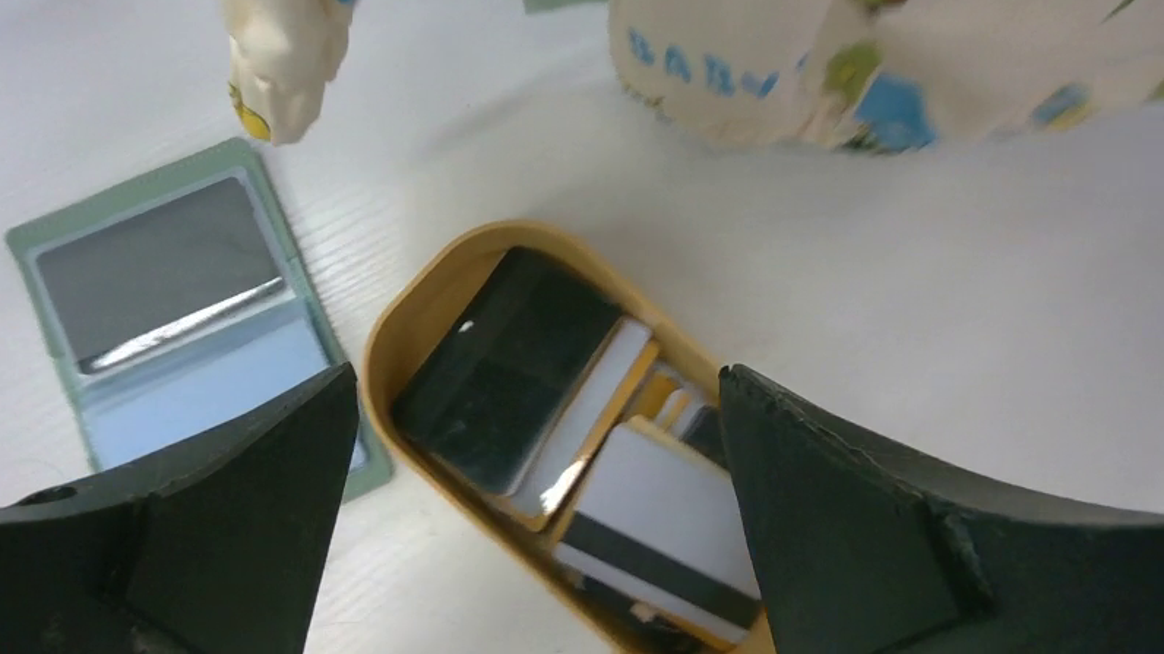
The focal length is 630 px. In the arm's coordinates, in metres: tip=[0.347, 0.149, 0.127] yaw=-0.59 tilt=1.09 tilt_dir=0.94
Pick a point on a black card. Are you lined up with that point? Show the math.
Black card: pixel (483, 398)
Where the gripper would land if it went straight down: (518, 396)
Offset right in the image ≈ -0.014 m
Offset up in the image ≈ -0.001 m
Image right, in the arm's axes = (cos(yaw), sin(yaw)) = (cos(-0.59), sin(-0.59)) = (0.831, -0.556)
Image up, in the arm's axes = (-sin(yaw), cos(yaw)) = (0.556, 0.831)
Move = offset right · image right + offset up · image up = -0.014 · (0.831, -0.556) + (-0.001) · (0.556, 0.831) = (-0.012, 0.007) m
New position = tip + move = (0.347, 0.149) + (-0.012, 0.007) = (0.335, 0.156) m
Distance to move = √((-0.012)² + 0.007²) = 0.014 m
Lined up (within 0.02 m)? 0.014 < 0.02, so yes
